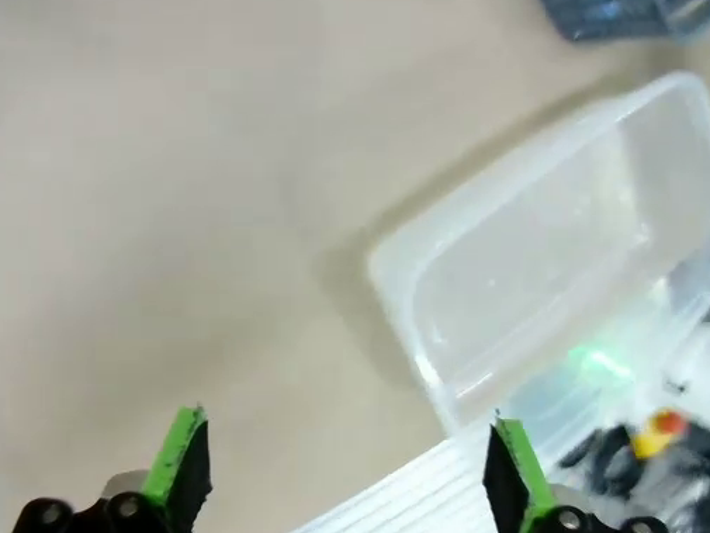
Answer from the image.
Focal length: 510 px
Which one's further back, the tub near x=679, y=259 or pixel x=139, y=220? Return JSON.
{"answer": "tub near x=679, y=259"}
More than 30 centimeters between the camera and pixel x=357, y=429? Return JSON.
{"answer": true}
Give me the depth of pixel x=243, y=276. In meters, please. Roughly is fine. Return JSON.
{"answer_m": 0.34}
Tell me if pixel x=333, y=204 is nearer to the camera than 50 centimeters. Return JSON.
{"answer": true}
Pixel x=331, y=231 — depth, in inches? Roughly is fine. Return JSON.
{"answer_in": 14}
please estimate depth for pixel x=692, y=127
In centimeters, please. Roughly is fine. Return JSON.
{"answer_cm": 37}
